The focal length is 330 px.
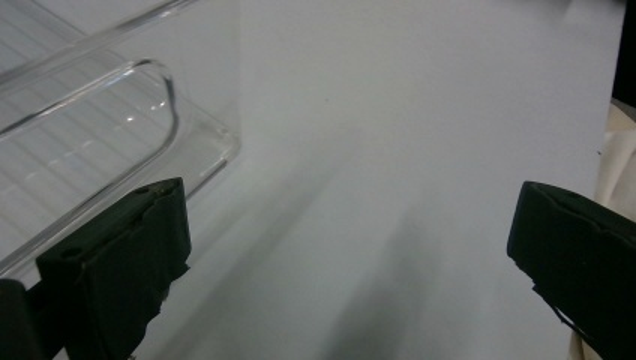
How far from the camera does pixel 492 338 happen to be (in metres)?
0.128

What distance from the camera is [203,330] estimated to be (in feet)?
0.363

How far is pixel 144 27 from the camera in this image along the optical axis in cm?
18.2

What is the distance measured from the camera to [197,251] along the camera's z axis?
124mm

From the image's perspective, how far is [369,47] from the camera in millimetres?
216

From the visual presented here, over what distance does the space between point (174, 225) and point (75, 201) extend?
0.245ft

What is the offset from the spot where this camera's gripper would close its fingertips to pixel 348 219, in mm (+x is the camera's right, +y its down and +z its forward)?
(4, 10, 30)

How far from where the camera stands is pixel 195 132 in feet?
0.503

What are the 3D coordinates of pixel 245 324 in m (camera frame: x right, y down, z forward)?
(-0.026, 0.051, 0.114)

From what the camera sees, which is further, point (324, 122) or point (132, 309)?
point (324, 122)

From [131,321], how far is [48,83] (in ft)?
0.481

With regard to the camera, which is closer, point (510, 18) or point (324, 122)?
point (324, 122)

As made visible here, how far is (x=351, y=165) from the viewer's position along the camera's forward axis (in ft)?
0.525

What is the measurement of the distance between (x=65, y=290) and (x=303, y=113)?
0.442ft

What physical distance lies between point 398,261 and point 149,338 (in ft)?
0.316

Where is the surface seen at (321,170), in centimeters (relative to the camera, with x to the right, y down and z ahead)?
(0.2, -0.5, 15.5)

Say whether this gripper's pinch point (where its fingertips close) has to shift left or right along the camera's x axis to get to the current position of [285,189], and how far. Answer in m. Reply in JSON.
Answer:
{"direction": "left", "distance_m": 0.024}

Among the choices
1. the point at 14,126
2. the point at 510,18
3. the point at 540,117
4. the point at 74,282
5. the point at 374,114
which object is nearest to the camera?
the point at 74,282

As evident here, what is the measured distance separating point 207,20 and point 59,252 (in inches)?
7.24

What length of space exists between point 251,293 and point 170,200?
2.23 inches

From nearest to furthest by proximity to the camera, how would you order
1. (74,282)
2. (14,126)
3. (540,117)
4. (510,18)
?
(74,282) < (14,126) < (540,117) < (510,18)

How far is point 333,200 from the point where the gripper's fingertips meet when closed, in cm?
3.4

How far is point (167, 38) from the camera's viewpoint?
185mm

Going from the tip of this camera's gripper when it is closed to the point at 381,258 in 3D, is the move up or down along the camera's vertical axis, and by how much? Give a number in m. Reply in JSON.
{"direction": "down", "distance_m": 0.026}

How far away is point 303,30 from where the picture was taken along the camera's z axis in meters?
0.212

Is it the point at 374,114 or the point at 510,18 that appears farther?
the point at 510,18

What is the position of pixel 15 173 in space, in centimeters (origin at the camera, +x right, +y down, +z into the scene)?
(-11.9, -0.3, 12.7)
